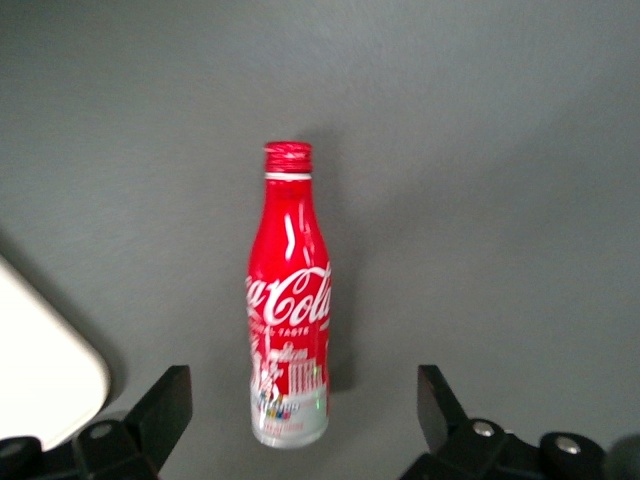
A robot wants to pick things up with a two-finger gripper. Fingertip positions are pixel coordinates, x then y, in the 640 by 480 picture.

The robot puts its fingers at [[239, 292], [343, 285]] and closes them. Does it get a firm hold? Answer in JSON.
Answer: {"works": true}

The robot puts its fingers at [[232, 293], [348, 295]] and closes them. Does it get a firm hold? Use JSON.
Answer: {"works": true}

